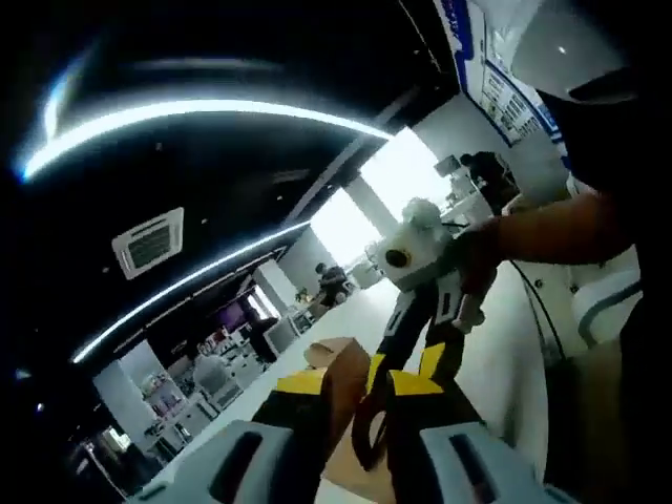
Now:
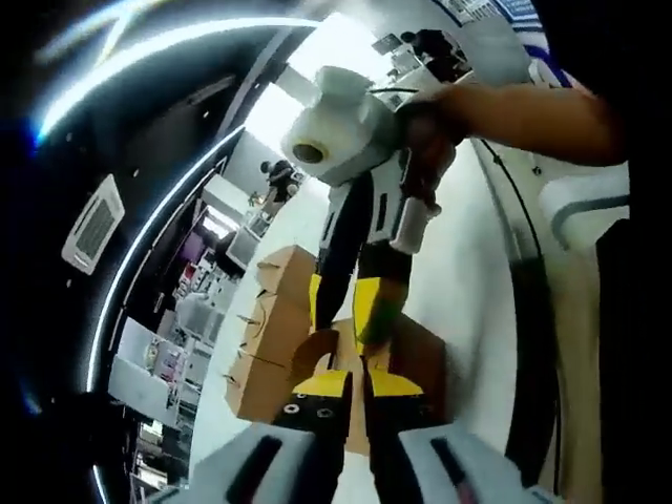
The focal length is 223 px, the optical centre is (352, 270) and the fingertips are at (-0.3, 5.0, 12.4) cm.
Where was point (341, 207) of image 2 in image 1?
[408, 307]
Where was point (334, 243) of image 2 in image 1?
[399, 331]
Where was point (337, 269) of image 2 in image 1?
[397, 350]
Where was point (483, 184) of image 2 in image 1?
[523, 298]
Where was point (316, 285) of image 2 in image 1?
[378, 360]
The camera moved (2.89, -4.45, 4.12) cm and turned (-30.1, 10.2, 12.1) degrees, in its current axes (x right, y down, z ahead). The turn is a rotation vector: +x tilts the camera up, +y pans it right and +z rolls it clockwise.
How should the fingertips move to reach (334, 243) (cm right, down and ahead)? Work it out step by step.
Match in image 1: (399, 331)
Lens distortion: too large to triangulate
Estimated depth ≈ 16.0 cm
Right of the camera = (x − centre x) × depth ÷ focal length = (334 − 352) × 16.0 ÷ 223 = -1.3 cm
Down from the camera = (y − centre y) × depth ÷ focal length = (243 − 270) × 16.0 ÷ 223 = -1.9 cm
From the fingertips = (right, down, depth) − fingertips = (-1.3, -1.9, 16.0) − (-0.3, 5.0, 12.4) = (-1.0, -6.9, 3.6) cm
Between the fingers? no
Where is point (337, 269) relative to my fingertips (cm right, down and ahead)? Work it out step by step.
Match in image 1: (397, 350)
Lens distortion: too large to triangulate
Estimated depth ≈ 16.3 cm
Right of the camera = (x − centre x) × depth ÷ focal length = (337 − 352) × 16.3 ÷ 223 = -1.1 cm
Down from the camera = (y − centre y) × depth ÷ focal length = (269 − 270) × 16.3 ÷ 223 = -0.1 cm
From the fingertips = (right, down, depth) − fingertips = (-1.1, -0.1, 16.3) − (-0.3, 5.0, 12.4) = (-0.8, -5.1, 3.9) cm
Between the fingers? no
